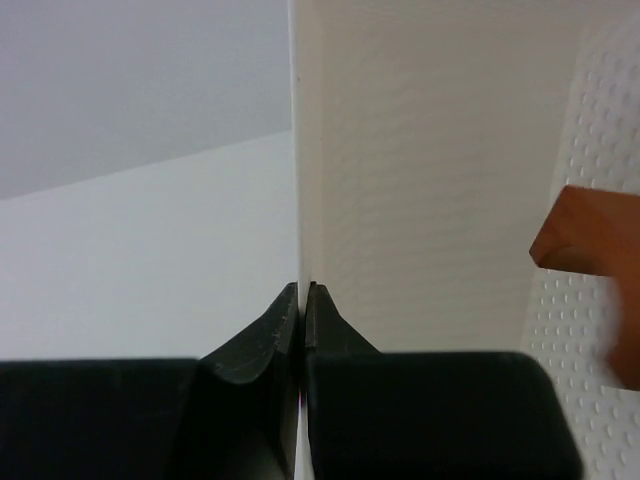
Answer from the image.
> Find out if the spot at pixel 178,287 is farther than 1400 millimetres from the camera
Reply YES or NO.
NO
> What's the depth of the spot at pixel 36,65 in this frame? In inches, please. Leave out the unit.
19.8
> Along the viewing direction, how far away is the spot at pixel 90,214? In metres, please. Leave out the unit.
0.620
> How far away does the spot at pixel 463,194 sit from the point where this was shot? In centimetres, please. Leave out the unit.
22.8
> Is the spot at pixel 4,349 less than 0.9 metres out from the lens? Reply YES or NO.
YES
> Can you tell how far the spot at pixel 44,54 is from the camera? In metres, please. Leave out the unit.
0.493
